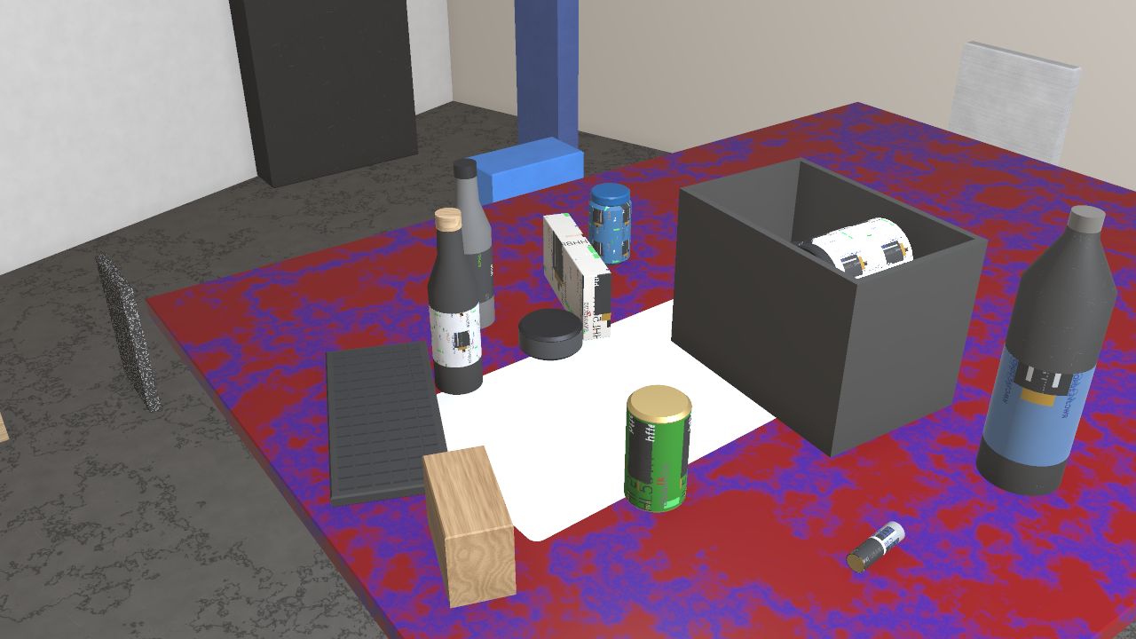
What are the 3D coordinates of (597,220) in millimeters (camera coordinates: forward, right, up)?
(1532, 44, 148)

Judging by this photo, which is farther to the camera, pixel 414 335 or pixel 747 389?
pixel 414 335

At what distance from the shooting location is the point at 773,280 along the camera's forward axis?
1.156 meters

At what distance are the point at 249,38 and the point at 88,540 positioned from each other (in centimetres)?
205.2

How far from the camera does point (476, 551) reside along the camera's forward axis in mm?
929

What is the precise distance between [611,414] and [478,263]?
28.3 centimetres

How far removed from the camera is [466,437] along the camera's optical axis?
1.186m

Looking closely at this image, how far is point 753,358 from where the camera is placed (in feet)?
4.022

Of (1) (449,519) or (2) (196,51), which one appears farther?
(2) (196,51)

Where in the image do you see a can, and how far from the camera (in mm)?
(657, 448), 1025 mm

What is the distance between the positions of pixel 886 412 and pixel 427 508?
0.531 m

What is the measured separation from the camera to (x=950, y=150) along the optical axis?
78.59 inches

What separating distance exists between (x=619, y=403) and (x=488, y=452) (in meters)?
0.181

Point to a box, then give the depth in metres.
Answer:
(577, 274), 1.356 metres

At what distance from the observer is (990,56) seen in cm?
241.9

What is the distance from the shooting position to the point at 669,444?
102.4cm

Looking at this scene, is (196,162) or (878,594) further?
(196,162)

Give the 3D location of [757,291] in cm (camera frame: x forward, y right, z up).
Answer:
(118.6, 21.9, 3.2)

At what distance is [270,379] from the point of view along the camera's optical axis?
129.5 cm
